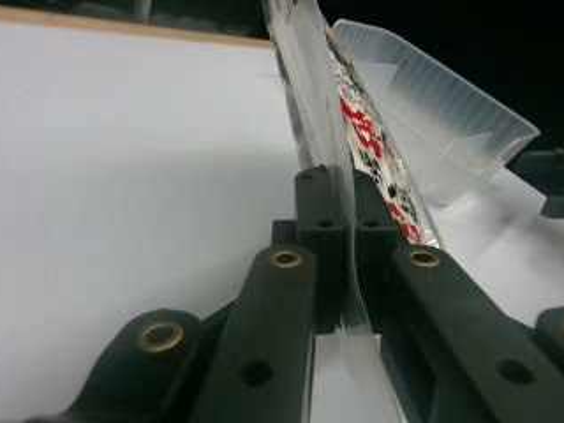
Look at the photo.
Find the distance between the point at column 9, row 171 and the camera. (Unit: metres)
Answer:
0.217 m
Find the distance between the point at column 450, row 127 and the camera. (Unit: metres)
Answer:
0.464 m
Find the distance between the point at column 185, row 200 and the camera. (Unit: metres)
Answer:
0.253 m
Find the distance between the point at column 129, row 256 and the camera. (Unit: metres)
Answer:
0.204 m
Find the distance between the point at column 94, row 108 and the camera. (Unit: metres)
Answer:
0.290 m
